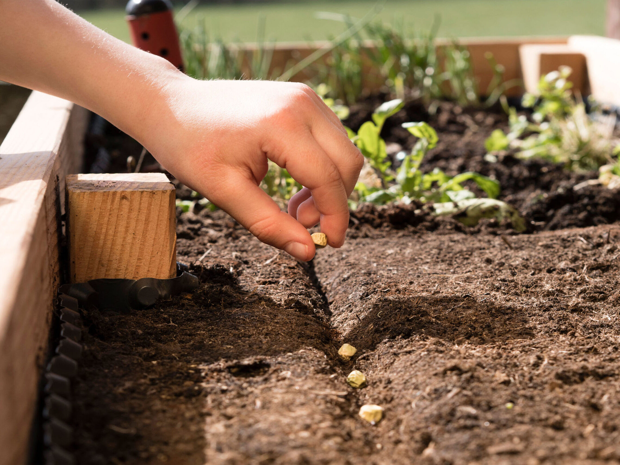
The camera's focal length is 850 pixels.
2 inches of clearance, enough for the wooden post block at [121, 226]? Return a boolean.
false

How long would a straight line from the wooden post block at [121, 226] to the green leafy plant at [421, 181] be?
11 inches

